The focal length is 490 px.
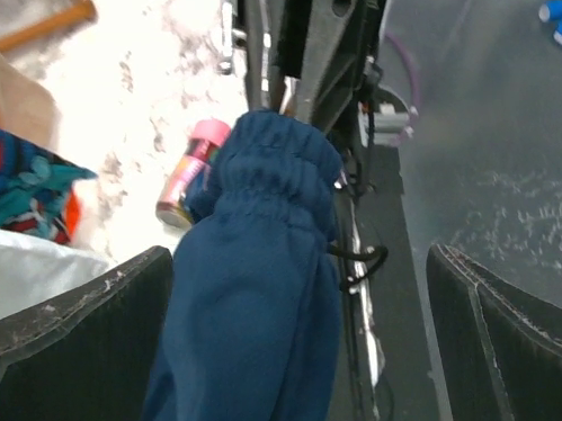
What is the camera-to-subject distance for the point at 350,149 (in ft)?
1.907

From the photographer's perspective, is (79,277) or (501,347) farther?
(79,277)

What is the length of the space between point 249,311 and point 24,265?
28.4 cm

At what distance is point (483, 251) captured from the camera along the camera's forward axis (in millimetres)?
536

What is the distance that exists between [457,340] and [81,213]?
0.489 metres

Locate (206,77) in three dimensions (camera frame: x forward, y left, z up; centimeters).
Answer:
(62.4, 9.3, 16.9)

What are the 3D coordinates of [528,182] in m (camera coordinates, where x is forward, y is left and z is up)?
(0.579, -0.309, 0.034)

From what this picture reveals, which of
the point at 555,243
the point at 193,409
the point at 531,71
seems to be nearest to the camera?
the point at 193,409

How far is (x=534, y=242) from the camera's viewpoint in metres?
0.545

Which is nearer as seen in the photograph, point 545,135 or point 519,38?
point 545,135

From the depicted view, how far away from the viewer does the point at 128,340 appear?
118 mm

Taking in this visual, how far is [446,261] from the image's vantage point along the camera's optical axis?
125mm

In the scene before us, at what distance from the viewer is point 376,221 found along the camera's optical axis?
54.5cm

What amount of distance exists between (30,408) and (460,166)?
57.5cm

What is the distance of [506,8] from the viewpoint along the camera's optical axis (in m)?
0.717

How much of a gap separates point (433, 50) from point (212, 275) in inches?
23.83

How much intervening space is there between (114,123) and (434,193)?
38.5 centimetres

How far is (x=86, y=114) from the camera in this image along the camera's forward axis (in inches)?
23.18

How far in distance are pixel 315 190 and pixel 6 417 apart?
0.136 meters

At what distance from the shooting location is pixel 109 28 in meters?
0.649

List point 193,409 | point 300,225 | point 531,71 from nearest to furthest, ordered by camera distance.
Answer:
point 193,409
point 300,225
point 531,71

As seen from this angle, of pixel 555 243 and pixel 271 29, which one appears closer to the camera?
pixel 271 29

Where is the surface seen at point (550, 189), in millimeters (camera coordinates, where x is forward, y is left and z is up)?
(577, -335, 26)
